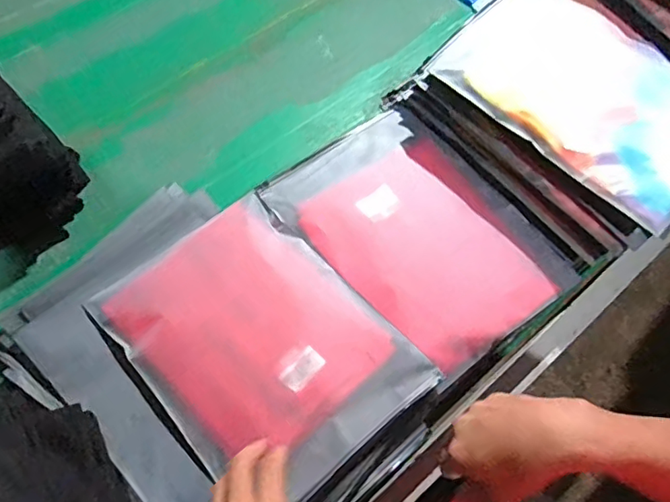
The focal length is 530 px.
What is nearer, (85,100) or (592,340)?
(85,100)

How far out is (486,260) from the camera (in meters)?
0.66

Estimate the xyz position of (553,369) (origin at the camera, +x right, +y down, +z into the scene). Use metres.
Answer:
(0.615, 0.333, 1.484)

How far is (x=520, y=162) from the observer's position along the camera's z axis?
0.66 meters

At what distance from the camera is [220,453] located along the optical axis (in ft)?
1.79

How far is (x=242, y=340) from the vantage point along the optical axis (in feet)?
1.97

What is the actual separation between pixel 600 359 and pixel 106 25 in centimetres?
149.8

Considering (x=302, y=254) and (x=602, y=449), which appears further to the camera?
(x=302, y=254)

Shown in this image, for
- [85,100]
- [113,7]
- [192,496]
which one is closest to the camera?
[192,496]

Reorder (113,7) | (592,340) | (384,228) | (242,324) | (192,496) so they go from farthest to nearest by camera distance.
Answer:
1. (592,340)
2. (113,7)
3. (384,228)
4. (242,324)
5. (192,496)

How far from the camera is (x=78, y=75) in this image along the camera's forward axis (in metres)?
0.83

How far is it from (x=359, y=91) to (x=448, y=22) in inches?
9.07

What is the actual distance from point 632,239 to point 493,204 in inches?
6.55

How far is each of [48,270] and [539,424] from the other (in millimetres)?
601

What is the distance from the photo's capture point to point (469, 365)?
1.977 ft

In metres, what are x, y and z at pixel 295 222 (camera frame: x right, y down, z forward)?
(-0.051, -0.036, 0.686)

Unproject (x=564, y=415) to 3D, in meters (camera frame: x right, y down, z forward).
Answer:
(0.176, 0.126, 0.404)

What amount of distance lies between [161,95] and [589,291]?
695 millimetres

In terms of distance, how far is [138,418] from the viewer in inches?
23.10

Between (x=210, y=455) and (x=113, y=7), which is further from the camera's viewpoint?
(x=113, y=7)

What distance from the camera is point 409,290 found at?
64.9cm

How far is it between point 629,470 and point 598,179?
1.078ft

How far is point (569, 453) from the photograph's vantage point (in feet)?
1.28
